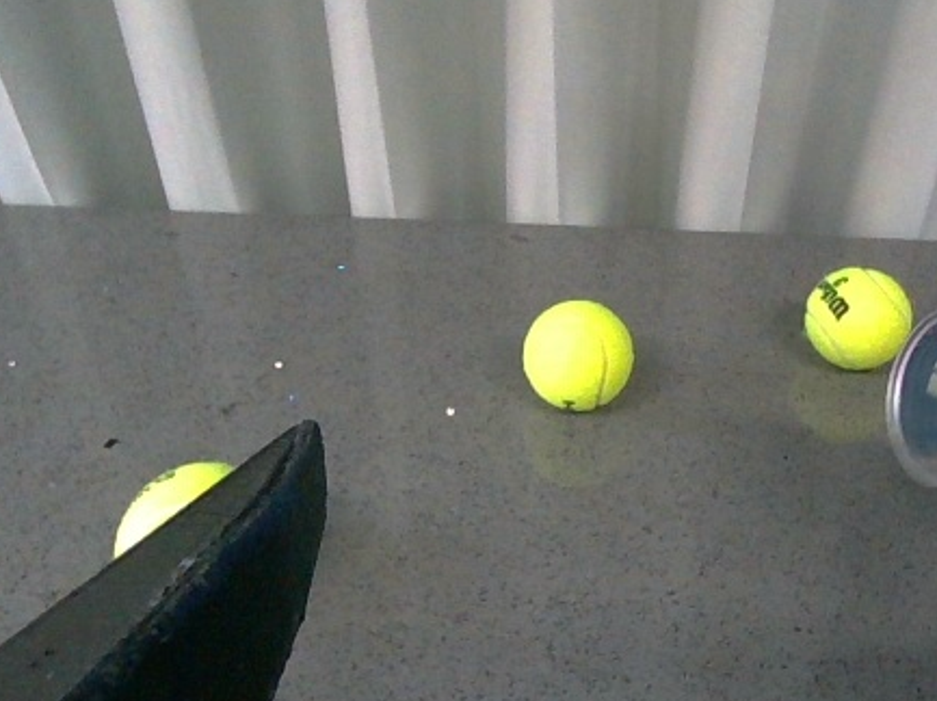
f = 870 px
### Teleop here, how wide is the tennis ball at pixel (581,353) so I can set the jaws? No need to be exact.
about 7 centimeters

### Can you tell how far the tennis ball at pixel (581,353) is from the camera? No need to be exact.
about 51 centimeters

